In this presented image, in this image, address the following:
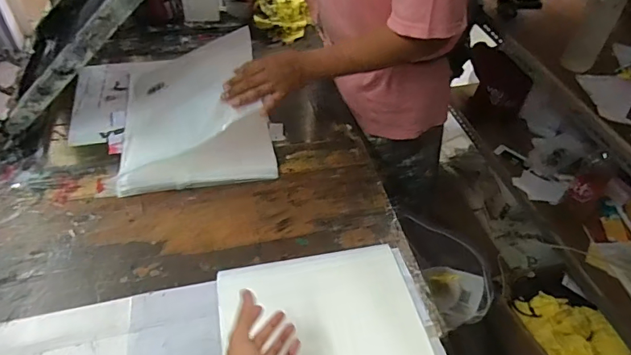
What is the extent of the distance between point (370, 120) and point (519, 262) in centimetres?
104.8

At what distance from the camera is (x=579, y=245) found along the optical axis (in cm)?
128.2

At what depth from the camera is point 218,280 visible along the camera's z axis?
734mm

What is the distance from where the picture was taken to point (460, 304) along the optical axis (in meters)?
0.927

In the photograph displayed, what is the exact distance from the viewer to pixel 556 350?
132.1cm

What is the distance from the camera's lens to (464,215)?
1681 millimetres

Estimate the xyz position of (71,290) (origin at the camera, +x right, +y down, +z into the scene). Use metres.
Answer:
(-0.378, 0.176, 0.715)

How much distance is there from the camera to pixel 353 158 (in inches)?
38.23

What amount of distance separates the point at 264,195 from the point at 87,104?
471 millimetres

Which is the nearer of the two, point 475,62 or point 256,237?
point 256,237

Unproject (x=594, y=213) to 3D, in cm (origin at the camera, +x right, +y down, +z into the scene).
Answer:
(81.0, 10.6, 129.5)

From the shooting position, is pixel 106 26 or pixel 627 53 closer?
pixel 106 26

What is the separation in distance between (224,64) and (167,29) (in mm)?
326

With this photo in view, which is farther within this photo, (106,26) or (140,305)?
(106,26)

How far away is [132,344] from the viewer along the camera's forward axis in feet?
2.128

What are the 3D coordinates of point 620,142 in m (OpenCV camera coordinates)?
(0.735, -0.084, 1.077)

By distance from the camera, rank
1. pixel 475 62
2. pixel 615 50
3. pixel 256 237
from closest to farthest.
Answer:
pixel 256 237 < pixel 615 50 < pixel 475 62

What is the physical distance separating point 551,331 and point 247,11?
4.277 feet

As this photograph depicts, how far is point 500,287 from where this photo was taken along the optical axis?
1404mm

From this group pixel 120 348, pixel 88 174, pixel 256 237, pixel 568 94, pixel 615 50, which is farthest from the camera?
pixel 615 50

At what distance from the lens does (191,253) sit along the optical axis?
29.92 inches

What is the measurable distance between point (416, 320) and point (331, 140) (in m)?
0.445

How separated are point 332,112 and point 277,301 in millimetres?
543
